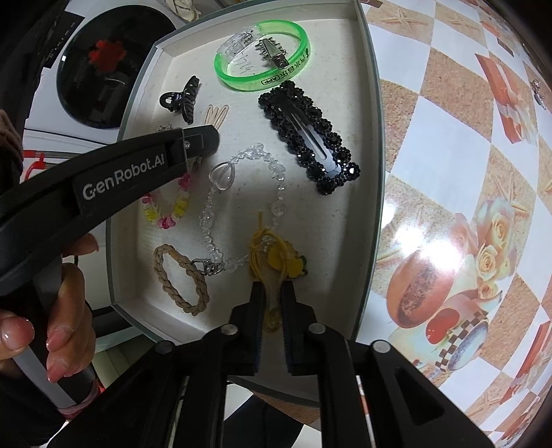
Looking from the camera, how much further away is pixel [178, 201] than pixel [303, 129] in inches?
Around 1.6 inches deeper.
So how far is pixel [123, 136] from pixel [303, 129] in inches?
Estimated: 6.5 inches.
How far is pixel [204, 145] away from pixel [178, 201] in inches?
The distance is about 2.1 inches.
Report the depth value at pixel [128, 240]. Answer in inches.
Roughly 7.1 inches.
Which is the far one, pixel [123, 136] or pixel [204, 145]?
Pixel [123, 136], I'd say.
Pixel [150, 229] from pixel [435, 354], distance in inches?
My estimate is 9.8 inches.
